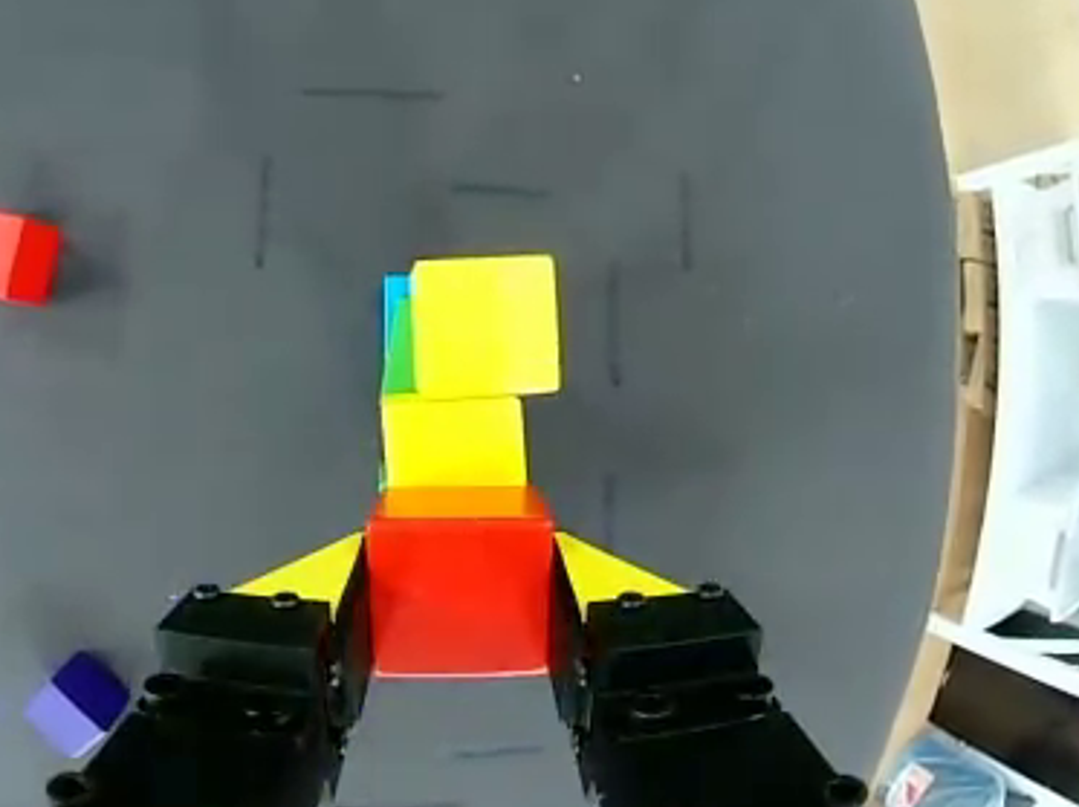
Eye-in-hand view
Operator: Would cropping away the left half of this picture keep the purple cube @ [79, 701] in view?
Robot: no
Operator: If this photo were printed on thin paper and viewed through the back against a light, would the yellow cube @ [484, 313] appear to the right or left of the purple cube @ [79, 701]?
Robot: left
Operator: Would pulling the red cube @ [4, 253] to the right bring it closer to the centre of the photo?
Robot: yes
Operator: Suppose the yellow cube @ [484, 313] is rotated so it points at the red cube @ [4, 253]. Does it then point right or left in the camera's view?
Robot: left
